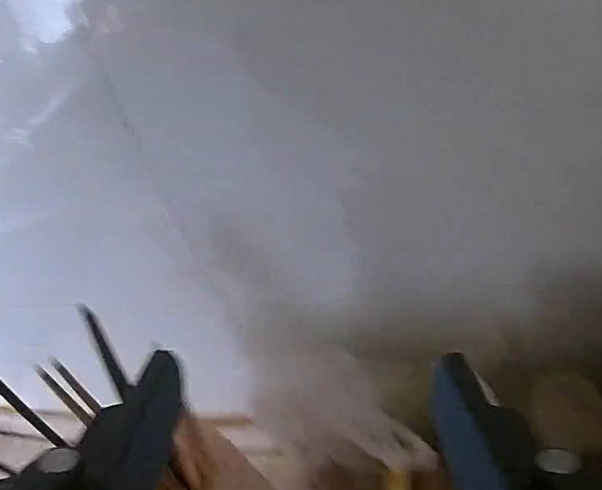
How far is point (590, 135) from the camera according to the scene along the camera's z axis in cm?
20.4

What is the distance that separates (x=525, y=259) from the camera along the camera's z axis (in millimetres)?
251

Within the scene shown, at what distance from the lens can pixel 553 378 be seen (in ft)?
1.00

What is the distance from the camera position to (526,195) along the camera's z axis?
0.753 feet

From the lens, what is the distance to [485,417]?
0.09m
